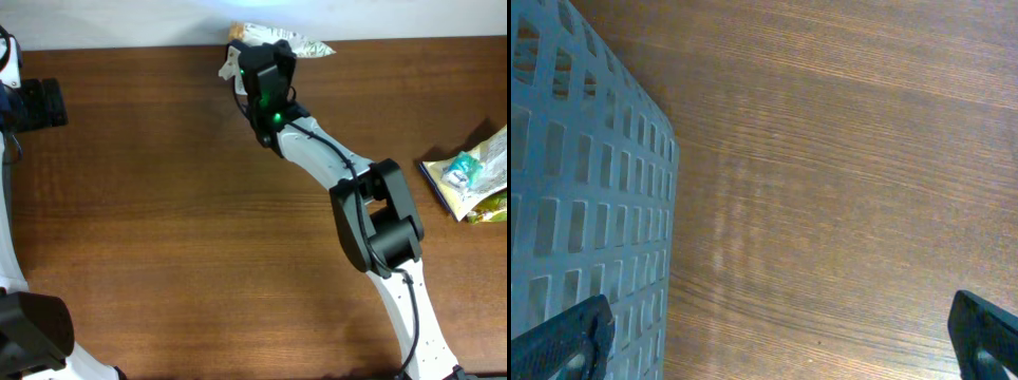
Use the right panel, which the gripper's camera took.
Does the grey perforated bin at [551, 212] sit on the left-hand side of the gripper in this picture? yes
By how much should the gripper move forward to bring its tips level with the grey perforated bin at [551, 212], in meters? roughly 0.067 meters
